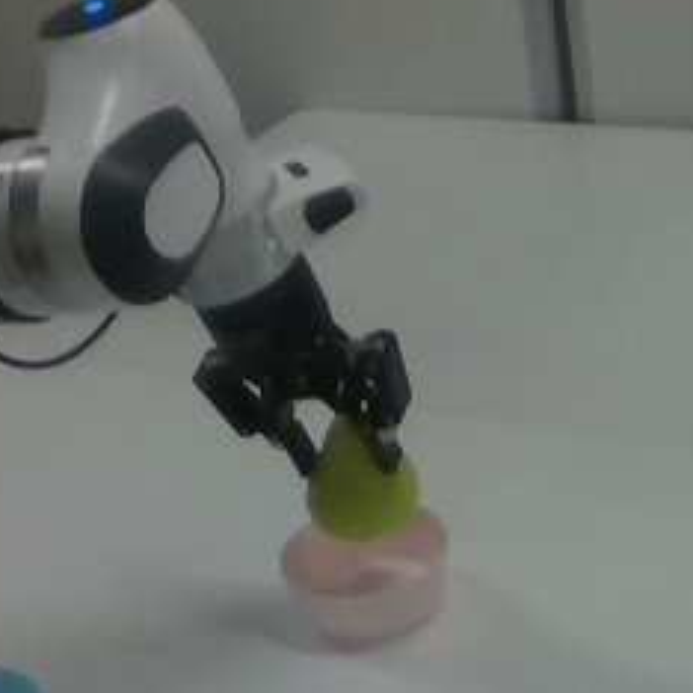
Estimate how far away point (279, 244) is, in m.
1.054
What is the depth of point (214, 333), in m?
1.095
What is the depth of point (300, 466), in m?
1.205
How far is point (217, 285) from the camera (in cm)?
105.0
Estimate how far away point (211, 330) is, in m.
1.093
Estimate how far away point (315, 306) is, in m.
1.100
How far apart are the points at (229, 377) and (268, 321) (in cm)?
9.8
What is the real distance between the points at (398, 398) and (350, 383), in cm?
3.2
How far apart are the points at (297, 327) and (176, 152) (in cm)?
17.0
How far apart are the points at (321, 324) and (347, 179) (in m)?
0.094
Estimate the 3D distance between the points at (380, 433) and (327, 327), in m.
0.089
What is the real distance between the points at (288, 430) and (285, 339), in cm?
11.4
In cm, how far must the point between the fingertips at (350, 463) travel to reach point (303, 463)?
3.2
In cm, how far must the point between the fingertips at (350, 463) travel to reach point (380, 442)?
4.3
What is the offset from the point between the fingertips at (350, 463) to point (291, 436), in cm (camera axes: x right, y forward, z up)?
-3.8, -1.4, 1.7
